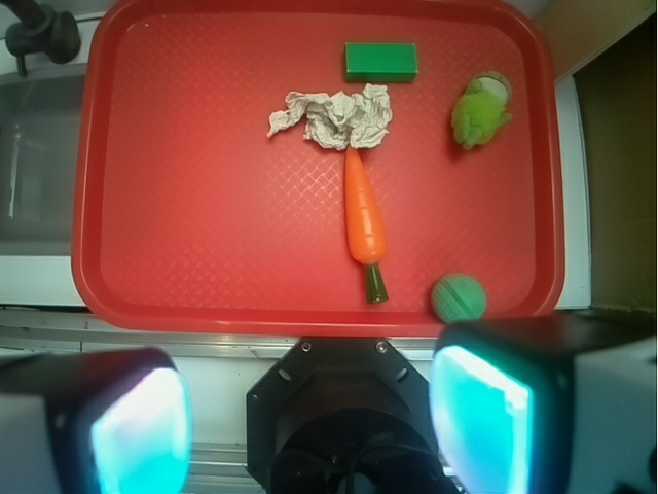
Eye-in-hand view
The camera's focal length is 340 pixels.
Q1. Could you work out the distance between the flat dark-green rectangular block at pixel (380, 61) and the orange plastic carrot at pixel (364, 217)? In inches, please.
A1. roughly 5.5 inches

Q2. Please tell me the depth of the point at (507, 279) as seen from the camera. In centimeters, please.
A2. roughly 28.9 centimeters

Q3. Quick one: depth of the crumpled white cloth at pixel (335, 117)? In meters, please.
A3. roughly 0.263 meters

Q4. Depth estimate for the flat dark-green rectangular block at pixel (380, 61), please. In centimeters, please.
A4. roughly 28.4 centimeters

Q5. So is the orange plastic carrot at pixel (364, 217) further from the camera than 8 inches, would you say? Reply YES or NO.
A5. YES

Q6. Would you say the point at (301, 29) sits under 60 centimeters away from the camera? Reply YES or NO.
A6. YES

